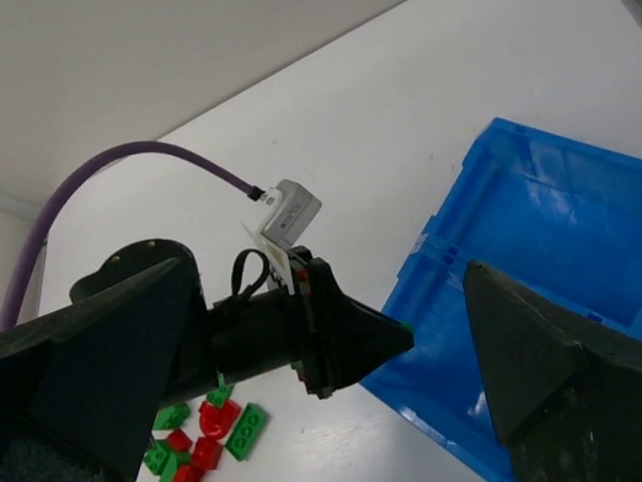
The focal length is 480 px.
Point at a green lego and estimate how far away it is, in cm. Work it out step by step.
Location: (251, 423)
Opposite edges: (233, 455), (260, 408)
Apparent size = sqrt((260 - 233)^2 + (455 - 408)^2) = 54 px
Real size ≈ 6.6 cm
Distance from the camera = focal length * real size / apparent size = 480 * 6.6 / 54 = 58.7 cm
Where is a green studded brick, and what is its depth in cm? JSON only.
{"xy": [218, 403], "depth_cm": 64.4}
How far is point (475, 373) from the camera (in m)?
0.52
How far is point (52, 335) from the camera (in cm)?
8.6
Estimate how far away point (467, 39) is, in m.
0.69
